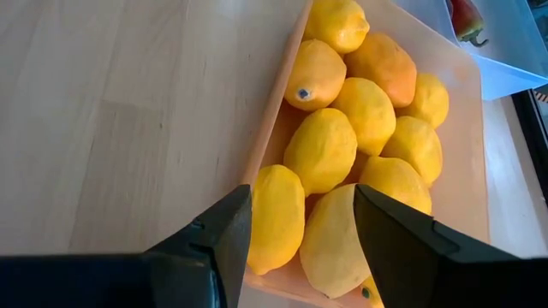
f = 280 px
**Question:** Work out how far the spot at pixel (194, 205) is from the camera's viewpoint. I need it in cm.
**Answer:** Depth: 19.5 cm.

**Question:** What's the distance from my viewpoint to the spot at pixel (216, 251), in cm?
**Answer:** The depth is 6.5 cm.

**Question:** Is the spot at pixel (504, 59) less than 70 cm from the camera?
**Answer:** Yes.

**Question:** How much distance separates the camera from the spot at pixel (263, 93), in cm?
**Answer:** About 24.7 cm from the camera.

